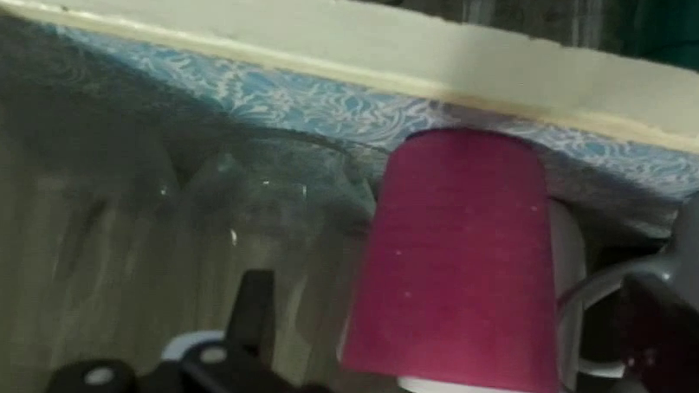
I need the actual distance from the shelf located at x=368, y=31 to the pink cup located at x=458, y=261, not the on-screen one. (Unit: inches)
It's about 3.0 in.

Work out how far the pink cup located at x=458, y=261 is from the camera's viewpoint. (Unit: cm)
Around 20.0 cm.

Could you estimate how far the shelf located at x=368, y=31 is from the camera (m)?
Maybe 0.186 m.

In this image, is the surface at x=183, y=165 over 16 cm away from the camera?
Yes

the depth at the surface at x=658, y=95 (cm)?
I'd estimate 19.8 cm.

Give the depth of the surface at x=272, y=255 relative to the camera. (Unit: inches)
Depth: 10.1 in.

